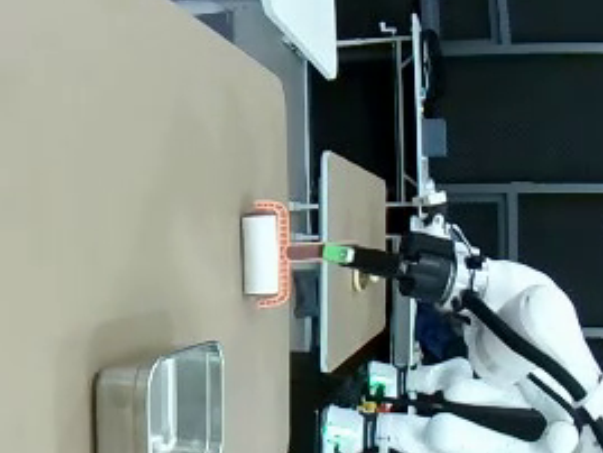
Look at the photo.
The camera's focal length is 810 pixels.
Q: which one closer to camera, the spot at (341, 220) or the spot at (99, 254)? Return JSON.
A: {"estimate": "spot at (99, 254)"}
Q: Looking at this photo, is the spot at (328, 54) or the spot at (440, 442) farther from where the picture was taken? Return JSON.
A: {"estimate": "spot at (440, 442)"}
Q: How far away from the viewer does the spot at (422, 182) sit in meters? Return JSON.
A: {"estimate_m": 4.7}
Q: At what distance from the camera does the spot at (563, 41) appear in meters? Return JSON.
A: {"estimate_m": 4.6}
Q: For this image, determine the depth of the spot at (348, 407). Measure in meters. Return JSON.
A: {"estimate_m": 2.3}
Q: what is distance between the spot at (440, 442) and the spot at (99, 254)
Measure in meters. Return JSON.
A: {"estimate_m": 1.7}
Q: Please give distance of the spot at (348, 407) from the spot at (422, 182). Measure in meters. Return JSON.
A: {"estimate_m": 2.6}
